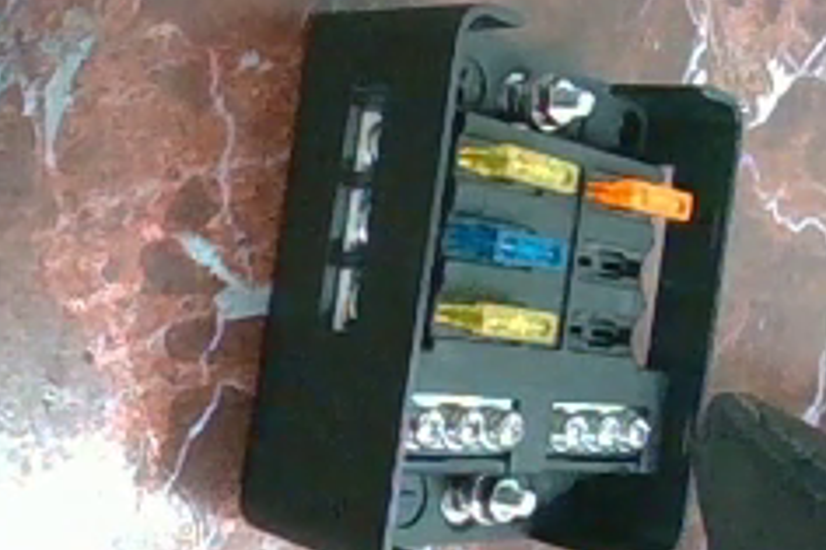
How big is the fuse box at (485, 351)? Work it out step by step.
Real size ≈ 9.0 cm
Edges: (458, 543), (530, 43)
Size in pixels = √((530 - 458)² + (543 - 43)²) = 505 px
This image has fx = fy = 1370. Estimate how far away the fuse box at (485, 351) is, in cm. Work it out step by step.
Distance from the camera = focal length · real size / size in pixels = 1370 · 9.0 / 505 = 24.4 cm
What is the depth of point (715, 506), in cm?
14.4
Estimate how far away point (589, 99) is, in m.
0.234
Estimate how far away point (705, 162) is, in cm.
25.9
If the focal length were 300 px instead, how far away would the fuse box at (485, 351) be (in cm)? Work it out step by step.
Distance from the camera = focal length · real size / size in pixels = 300 · 9.0 / 505 = 5.3 cm
